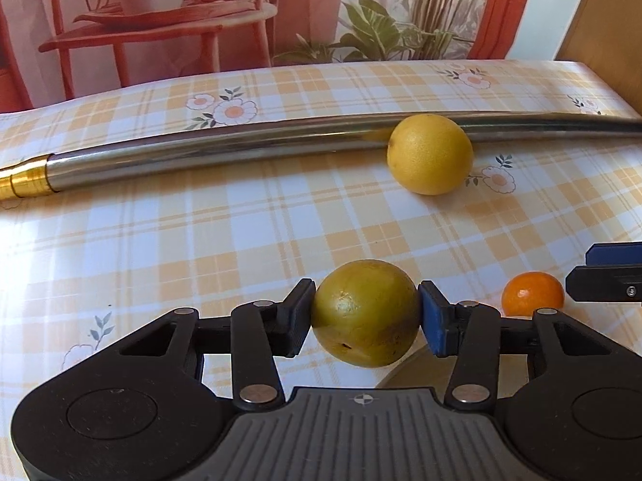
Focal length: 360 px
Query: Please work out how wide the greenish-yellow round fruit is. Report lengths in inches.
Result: roughly 1.6 inches
